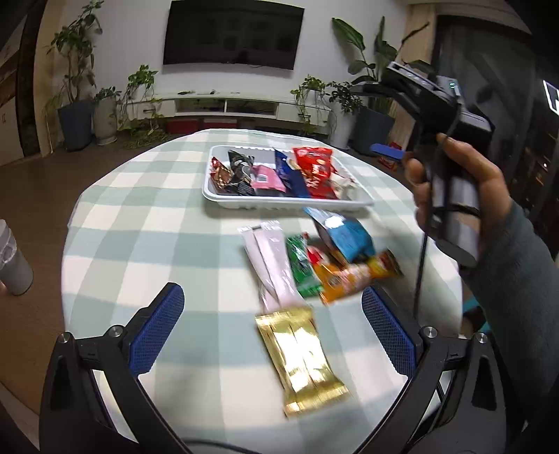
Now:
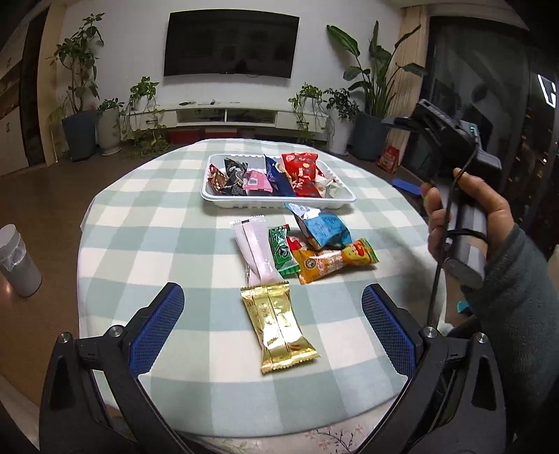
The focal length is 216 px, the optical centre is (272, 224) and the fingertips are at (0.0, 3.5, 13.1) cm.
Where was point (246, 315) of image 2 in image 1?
[262, 345]
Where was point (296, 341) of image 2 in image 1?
[323, 377]
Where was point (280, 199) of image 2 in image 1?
[295, 201]
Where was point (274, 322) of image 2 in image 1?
[298, 356]
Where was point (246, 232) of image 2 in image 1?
[258, 242]
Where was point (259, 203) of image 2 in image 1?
[270, 204]
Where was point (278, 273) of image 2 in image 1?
[299, 294]
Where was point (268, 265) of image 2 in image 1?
[287, 284]
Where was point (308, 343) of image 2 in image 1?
[336, 378]
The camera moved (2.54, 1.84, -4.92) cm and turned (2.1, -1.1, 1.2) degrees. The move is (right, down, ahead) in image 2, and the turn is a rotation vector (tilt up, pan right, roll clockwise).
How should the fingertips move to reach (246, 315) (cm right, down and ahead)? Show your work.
Same point in image 1: (262, 345)
Lens distortion: too large to triangulate
Depth ≈ 22.1 cm
Right of the camera ≈ -2.9 cm
Down from the camera ≈ 9.9 cm
From the fingertips = (right, down, depth) - fingertips = (-2.9, 9.9, 22.1) - (0.0, 3.5, 13.1) = (-2.9, 6.4, 9.0) cm
Between the fingers? no
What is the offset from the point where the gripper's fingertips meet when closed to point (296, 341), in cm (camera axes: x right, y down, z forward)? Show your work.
Same point in image 1: (323, 377)
Lens distortion: too large to triangulate
Depth ≈ 18.4 cm
Right of the camera ≈ 2.3 cm
Down from the camera ≈ 11.1 cm
From the fingertips = (right, down, depth) - fingertips = (2.3, 11.1, 18.4) - (0.0, 3.5, 13.1) = (2.3, 7.6, 5.3) cm
Between the fingers? no
